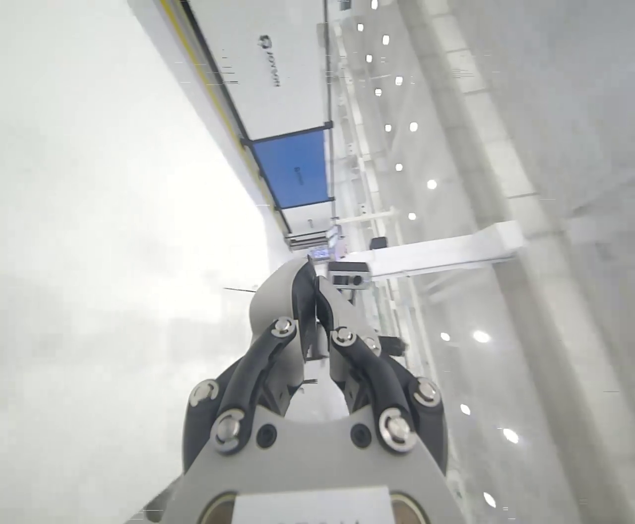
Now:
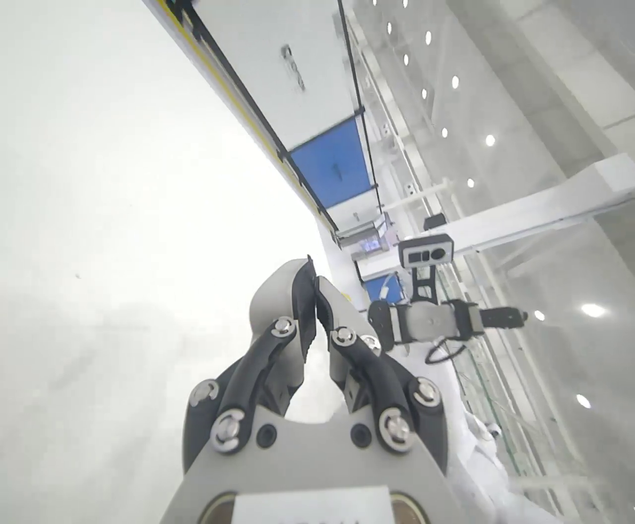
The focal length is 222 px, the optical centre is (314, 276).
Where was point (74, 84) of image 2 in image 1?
out of view
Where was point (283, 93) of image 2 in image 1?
[256, 81]
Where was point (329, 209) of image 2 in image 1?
[285, 210]
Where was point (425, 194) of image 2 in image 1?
[375, 216]
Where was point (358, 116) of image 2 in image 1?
[326, 129]
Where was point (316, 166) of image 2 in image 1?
[278, 164]
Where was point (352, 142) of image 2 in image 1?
[317, 151]
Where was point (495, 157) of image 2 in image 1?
[433, 199]
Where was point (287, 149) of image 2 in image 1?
[251, 138]
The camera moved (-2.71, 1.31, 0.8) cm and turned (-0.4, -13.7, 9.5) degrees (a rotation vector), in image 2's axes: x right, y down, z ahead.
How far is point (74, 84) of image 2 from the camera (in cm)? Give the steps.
In image 1: out of view, so can't triangulate
Estimated depth ≈ 17.0 cm
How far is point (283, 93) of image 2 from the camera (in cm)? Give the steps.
In image 1: (256, 81)
Lens distortion: small
Corrected for the turn = (256, 81) rotated by (0.4, 13.7, -9.5) degrees = (280, 95)
Shift in x = 280 - 283 = -3 px, too small to triangulate
Estimated depth ≈ 188.2 cm
